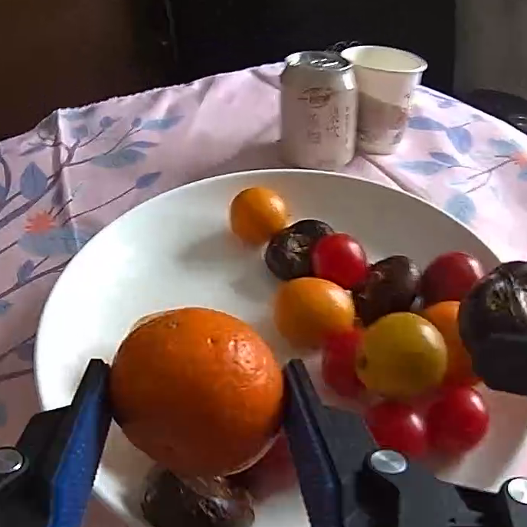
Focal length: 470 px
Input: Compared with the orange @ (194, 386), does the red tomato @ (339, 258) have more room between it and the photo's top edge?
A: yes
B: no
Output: B: no
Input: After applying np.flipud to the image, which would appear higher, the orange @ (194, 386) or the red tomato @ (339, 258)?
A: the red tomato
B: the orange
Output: B: the orange
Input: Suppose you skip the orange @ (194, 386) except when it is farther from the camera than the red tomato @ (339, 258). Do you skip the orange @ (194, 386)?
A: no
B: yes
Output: B: yes
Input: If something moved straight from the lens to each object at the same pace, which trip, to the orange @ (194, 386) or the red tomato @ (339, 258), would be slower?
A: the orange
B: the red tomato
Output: B: the red tomato
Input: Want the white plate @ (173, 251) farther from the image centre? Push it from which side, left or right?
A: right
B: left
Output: A: right
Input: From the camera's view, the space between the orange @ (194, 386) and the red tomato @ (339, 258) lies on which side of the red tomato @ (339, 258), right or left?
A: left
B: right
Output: A: left
